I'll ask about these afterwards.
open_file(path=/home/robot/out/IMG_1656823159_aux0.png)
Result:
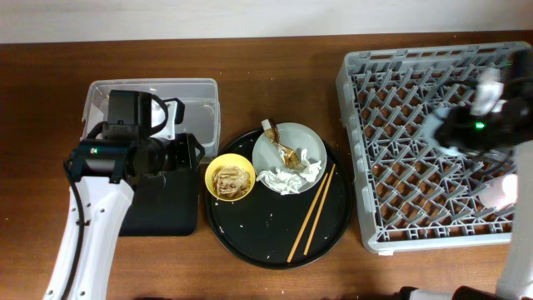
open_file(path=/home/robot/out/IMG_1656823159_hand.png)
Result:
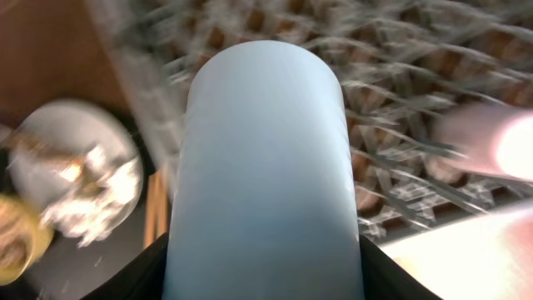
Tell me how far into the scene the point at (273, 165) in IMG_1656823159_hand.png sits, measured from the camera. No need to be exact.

Approx. 75 millimeters

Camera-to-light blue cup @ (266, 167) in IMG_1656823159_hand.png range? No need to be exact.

Approx. 75 millimeters

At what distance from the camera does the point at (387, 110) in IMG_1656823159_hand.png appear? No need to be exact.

Approx. 321 millimeters

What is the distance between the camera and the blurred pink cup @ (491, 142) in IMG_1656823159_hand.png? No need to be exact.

Approx. 234 millimeters

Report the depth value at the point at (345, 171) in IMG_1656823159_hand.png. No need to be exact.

Approx. 88 millimeters

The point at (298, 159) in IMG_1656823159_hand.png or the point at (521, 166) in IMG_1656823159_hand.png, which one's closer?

The point at (298, 159) in IMG_1656823159_hand.png

